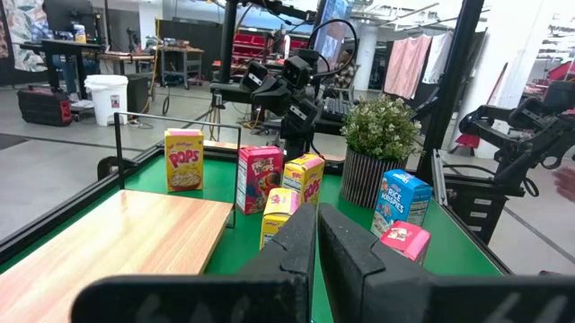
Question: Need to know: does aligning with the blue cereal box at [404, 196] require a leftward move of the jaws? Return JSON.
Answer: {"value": false}

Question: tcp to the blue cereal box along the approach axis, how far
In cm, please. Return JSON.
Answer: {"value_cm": 31.9}

